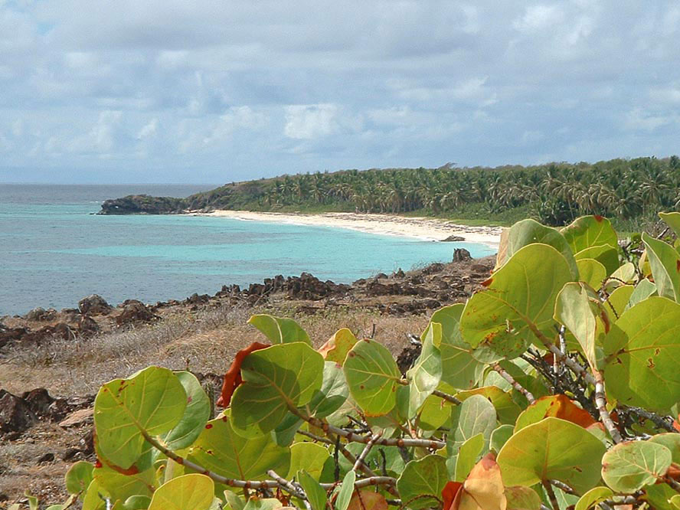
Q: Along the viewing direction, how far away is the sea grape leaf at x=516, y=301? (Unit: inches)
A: Estimated at 59.1 inches.
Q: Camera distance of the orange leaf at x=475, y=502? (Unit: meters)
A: 1.492 meters.
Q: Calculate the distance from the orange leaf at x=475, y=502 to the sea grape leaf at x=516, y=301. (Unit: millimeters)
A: That's roughly 279 millimeters.
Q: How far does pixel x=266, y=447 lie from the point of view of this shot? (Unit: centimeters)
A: I'd estimate 150.9 centimeters.
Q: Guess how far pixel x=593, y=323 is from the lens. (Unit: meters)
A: The depth is 1.495 meters.
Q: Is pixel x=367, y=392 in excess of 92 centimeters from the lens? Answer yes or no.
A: Yes
